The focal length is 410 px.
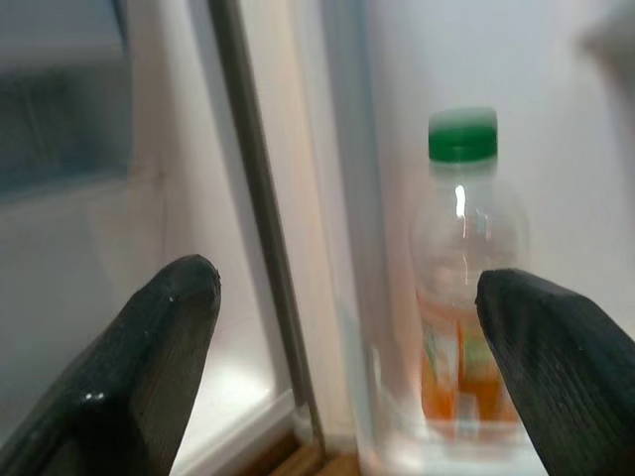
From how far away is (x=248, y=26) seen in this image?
0.20 metres

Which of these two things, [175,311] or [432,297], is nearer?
[175,311]

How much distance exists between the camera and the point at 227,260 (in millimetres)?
312

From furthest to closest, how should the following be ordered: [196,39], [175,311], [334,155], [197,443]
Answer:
[197,443] → [196,39] → [334,155] → [175,311]

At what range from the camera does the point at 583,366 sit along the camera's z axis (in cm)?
6.3

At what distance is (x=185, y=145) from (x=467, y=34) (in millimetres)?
195

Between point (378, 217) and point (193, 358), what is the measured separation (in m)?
0.17

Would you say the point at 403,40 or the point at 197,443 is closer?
the point at 403,40

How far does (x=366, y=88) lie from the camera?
212mm

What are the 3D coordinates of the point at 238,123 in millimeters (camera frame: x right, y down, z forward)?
(-51, -71, 249)

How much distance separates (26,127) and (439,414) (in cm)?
44.4

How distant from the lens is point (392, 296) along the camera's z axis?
25.7 centimetres

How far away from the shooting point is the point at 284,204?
23.8cm

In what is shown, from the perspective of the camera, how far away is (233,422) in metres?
0.32

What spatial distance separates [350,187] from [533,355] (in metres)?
0.14

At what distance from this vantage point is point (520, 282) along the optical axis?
85mm

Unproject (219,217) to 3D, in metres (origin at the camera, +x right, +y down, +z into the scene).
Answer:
(-0.074, -0.015, 0.294)

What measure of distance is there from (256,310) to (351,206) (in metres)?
0.15

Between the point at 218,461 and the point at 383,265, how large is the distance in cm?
20.6

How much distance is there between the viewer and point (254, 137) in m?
0.24

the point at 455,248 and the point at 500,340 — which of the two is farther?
the point at 455,248

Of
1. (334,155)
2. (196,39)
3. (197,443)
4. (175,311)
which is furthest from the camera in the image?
(197,443)

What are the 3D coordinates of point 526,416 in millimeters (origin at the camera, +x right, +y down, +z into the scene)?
(41, 36, 81)
